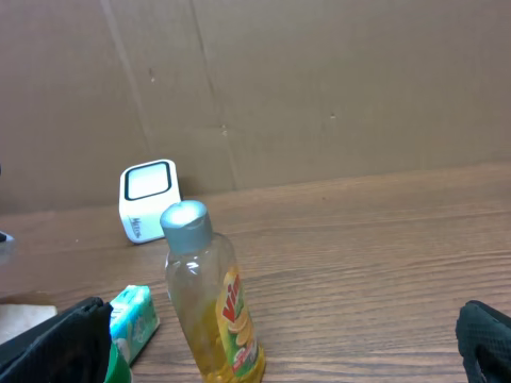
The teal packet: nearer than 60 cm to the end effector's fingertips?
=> yes
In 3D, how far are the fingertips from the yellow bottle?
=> 14.7 cm
